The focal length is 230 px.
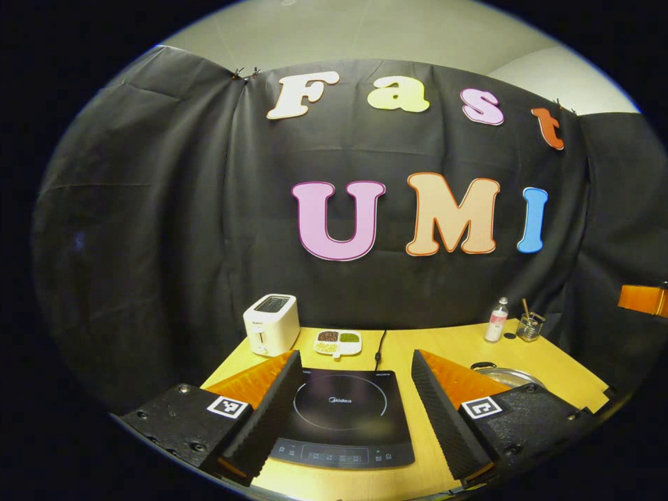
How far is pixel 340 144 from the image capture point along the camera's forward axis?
680 millimetres

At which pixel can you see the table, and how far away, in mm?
(441, 341), 636 mm

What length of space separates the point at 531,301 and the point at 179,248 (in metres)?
1.383

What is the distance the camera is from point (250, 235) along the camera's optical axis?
77.7 cm

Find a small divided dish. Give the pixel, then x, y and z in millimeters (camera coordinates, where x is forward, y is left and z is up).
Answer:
(337, 342), at (667, -4, -337)

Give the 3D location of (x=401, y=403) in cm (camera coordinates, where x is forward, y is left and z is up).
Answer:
(34.1, -13.0, -36.1)

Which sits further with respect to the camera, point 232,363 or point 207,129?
point 207,129

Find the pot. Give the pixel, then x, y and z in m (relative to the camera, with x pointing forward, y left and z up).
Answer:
[511,376], at (0.322, -0.421, -0.352)

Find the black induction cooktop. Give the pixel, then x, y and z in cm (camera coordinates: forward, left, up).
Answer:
(337,417), at (30.9, 0.6, -36.0)

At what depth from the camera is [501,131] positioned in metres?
0.555

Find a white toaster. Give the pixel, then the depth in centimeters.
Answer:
(271, 323), 55.7 centimeters

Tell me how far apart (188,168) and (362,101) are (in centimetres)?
68.9

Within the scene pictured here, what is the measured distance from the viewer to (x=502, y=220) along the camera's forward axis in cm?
61.0

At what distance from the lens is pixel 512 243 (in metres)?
0.615

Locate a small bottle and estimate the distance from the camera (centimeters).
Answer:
[497,320], 54.8 centimeters

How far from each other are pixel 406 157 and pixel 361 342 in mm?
707

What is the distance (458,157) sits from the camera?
2.009 ft

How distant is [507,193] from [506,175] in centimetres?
8.2

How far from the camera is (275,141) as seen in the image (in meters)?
0.728

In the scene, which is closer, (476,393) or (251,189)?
(476,393)

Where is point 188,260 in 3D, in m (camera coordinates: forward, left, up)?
(0.675, 0.527, -0.036)

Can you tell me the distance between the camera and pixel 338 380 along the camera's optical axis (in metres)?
0.430

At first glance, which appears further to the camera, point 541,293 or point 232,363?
point 541,293
